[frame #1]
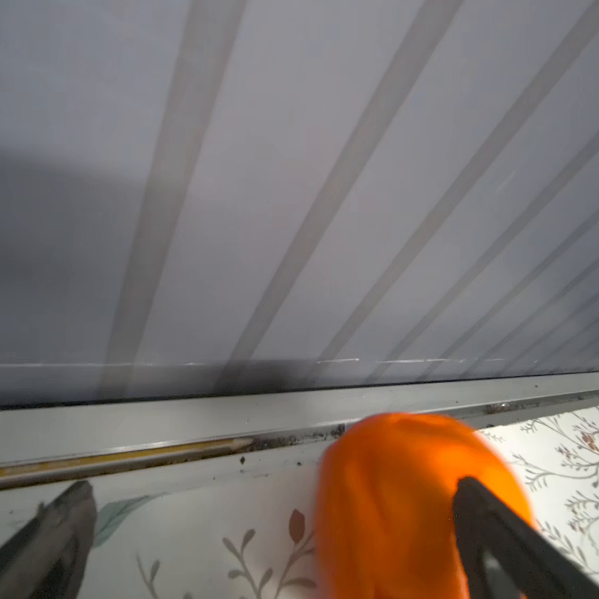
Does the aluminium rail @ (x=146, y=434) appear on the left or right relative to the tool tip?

Left.

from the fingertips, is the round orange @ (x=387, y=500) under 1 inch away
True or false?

False.

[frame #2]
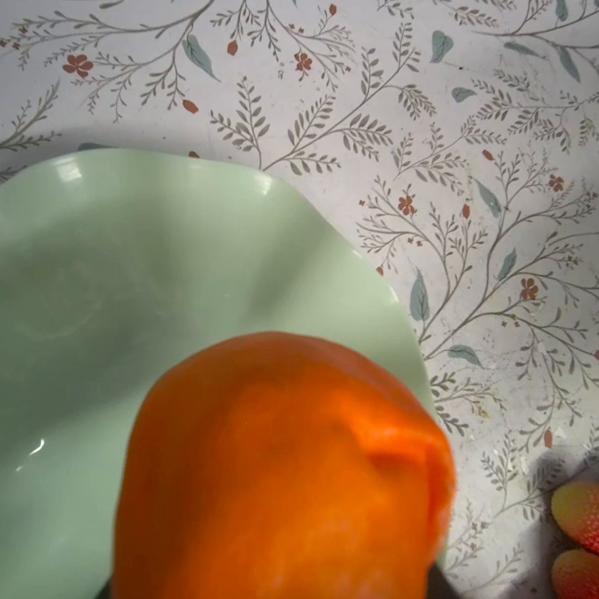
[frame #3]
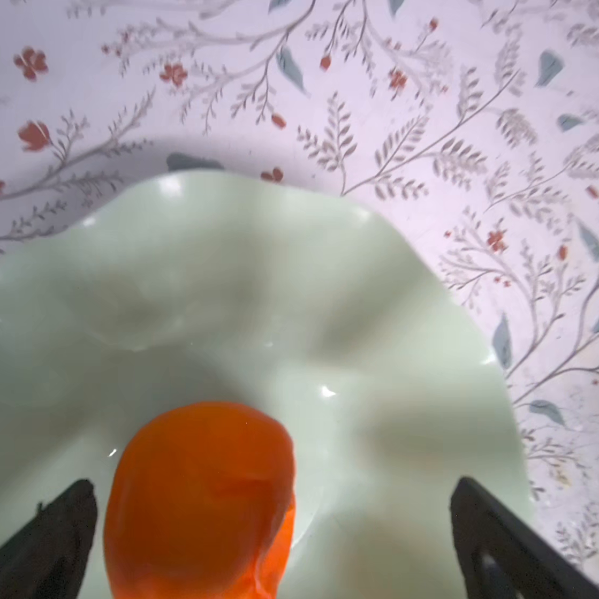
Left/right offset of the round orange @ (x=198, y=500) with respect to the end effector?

Left 0.9 inches.

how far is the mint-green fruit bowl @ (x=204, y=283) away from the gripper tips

Around 3.4 inches.

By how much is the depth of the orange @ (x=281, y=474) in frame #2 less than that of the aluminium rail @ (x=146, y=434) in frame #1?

4.3 inches.

